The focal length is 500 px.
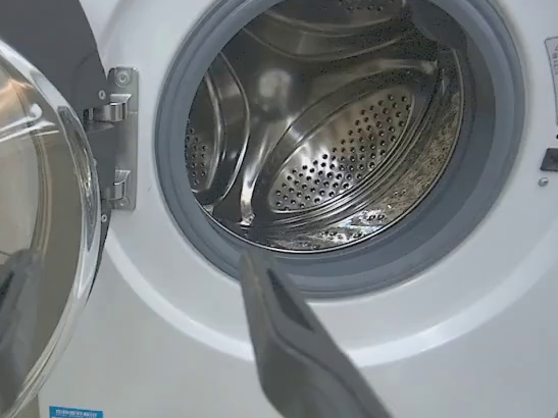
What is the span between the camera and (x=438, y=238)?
0.553 metres

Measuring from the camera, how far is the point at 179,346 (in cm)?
54.2

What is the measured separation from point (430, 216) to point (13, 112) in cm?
42.9

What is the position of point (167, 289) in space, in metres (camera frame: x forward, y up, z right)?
(0.533, -0.088, -0.120)

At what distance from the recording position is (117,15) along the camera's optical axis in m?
0.425

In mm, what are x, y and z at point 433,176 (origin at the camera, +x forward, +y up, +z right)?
(552, 31, 148)

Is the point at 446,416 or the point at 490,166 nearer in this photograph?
the point at 490,166

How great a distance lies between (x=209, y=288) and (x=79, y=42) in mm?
289

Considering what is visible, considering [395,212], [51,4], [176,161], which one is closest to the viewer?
[51,4]

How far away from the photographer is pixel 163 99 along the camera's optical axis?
0.461 metres

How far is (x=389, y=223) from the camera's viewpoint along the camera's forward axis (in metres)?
0.564

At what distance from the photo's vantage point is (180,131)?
475 millimetres

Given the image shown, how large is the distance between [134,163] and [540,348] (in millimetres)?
472

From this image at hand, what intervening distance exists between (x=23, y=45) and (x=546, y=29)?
432 millimetres

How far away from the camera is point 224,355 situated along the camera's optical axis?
21.76 inches

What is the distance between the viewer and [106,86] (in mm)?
407

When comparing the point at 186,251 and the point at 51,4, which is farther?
the point at 186,251

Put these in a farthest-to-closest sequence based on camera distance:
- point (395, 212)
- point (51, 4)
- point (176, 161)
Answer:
point (395, 212)
point (176, 161)
point (51, 4)

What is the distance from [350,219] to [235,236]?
123 millimetres

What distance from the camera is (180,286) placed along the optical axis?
53.5 cm

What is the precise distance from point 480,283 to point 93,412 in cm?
45.9

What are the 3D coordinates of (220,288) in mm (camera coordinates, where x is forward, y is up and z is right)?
(543, -86, -63)
